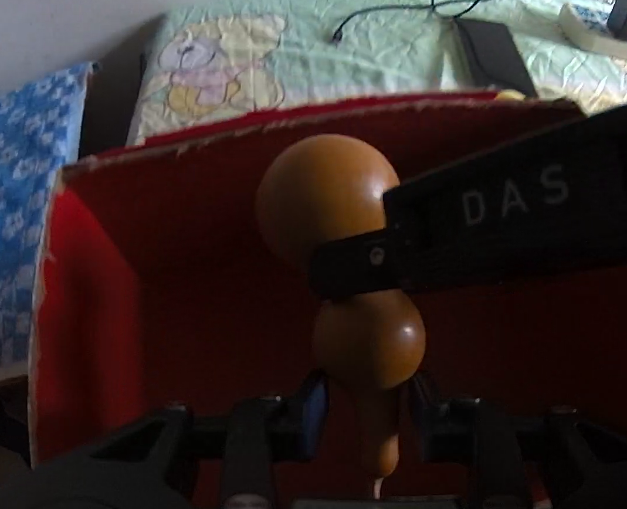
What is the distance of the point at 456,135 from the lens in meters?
0.226

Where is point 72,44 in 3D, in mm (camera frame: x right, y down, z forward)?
(-369, -309, 522)

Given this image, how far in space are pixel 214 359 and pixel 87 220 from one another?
109 mm

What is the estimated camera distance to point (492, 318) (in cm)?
26.6

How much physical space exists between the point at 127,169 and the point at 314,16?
1.244ft

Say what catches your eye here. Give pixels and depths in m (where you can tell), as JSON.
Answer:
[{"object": "smooth orange-brown gourd", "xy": [326, 211], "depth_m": 0.119}, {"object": "pale green sheet", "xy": [365, 35], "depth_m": 0.453}, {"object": "black bar marked DAS", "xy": [511, 228]}, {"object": "open red box", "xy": [177, 246], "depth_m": 0.264}, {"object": "power strip", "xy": [591, 34], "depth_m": 0.428}]

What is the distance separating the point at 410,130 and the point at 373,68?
23.7 cm

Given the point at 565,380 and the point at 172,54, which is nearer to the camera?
the point at 565,380

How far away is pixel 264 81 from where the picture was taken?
411mm

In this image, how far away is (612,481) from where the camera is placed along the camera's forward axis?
53mm

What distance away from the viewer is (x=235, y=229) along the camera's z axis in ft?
0.859

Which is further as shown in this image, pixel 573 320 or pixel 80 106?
pixel 80 106

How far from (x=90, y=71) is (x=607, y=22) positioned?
685mm

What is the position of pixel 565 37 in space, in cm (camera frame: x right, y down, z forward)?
(32.8, -30.3, 46.7)

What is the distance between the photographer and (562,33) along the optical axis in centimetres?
47.2

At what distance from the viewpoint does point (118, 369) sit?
8.64 inches

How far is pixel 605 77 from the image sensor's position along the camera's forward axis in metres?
0.421

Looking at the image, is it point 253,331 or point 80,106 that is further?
point 80,106
